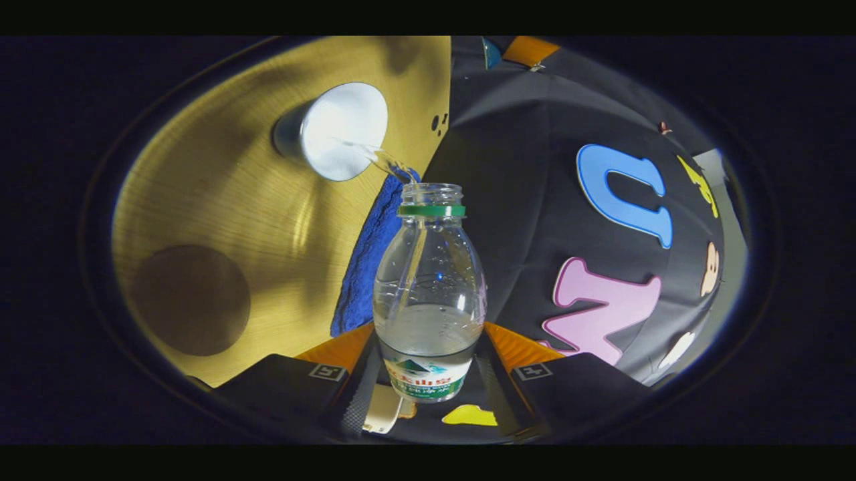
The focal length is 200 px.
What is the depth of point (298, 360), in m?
0.070
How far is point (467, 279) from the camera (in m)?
0.102
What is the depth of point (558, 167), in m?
0.393
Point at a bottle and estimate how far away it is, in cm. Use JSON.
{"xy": [429, 306], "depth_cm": 9.8}
